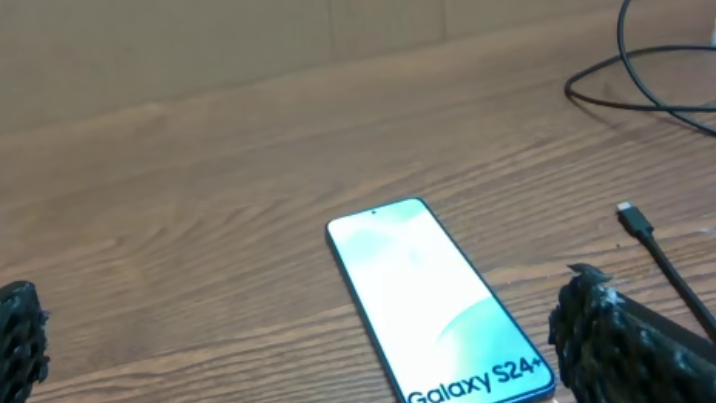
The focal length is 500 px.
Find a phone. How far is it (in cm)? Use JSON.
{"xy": [460, 358], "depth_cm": 25.2}
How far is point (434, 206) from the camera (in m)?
0.367
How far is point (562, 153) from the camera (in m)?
0.398
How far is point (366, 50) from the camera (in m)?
0.640
